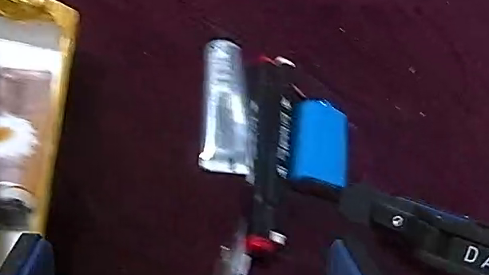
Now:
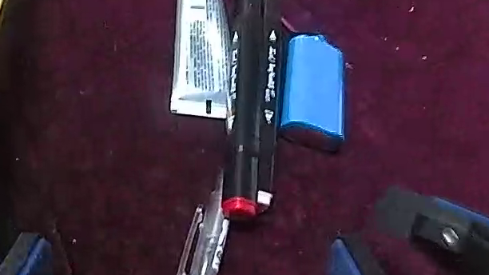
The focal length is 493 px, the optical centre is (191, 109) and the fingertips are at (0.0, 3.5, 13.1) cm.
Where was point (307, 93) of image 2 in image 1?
[316, 152]
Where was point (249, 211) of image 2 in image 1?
[266, 248]
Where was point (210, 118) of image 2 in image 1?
[233, 174]
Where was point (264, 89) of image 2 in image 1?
[277, 148]
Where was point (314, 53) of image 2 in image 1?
[321, 117]
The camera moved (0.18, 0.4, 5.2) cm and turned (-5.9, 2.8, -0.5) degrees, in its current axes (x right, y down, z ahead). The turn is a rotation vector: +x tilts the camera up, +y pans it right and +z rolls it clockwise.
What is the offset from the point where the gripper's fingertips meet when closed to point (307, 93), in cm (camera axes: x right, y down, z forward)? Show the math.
Match in image 1: (316, 152)
Lens distortion: small
Without the rotation = (316, 152) rotated by (5.9, -2.8, 0.5) degrees = (290, 102)
Shift in x = 290 − 307 = -17 px
Pixels from centre = 290 − 191 = 99 px
Depth = (focal length × move right − pixels from centre × move ahead) ÷ shift = (493 × 0.18 − 99 × 5.2) ÷ (-17) = (88.74 − 514.8) ÷ (-17) = -426.06 ÷ (-17) = 25.1 cm
Right of the camera = (x − centre x) × depth ÷ focal length = (307 − 191) × 25.1 ÷ 493 = 5.9 cm
Down from the camera = (y − centre y) × depth ÷ focal length = (93 − 109) × 25.1 ÷ 493 = -0.8 cm
Offset = (right, down, depth) − fingertips = (5.9, -0.8, 25.1) − (0.0, 3.5, 13.1) = (5.9, -4.3, 12.0) cm
Between the fingers? no
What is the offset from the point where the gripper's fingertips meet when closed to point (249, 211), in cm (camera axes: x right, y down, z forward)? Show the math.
Match in image 1: (266, 248)
Lens distortion: too large to triangulate
Estimated depth ≈ 19.8 cm
Right of the camera = (x − centre x) × depth ÷ focal length = (249 − 191) × 19.8 ÷ 493 = 2.3 cm
Down from the camera = (y − centre y) × depth ÷ focal length = (211 − 109) × 19.8 ÷ 493 = 4.1 cm
Offset = (right, down, depth) − fingertips = (2.3, 4.1, 19.8) − (0.0, 3.5, 13.1) = (2.3, 0.6, 6.7) cm
Between the fingers? no
